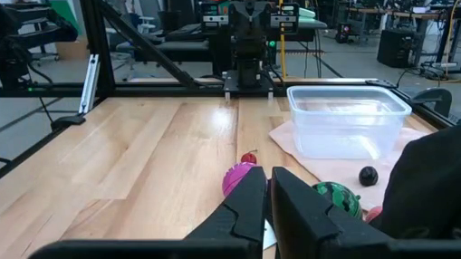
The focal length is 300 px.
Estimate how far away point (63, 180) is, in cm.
41.8
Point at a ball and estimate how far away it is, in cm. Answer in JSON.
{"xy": [334, 192], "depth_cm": 29.6}
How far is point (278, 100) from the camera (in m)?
0.728
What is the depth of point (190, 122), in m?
0.602
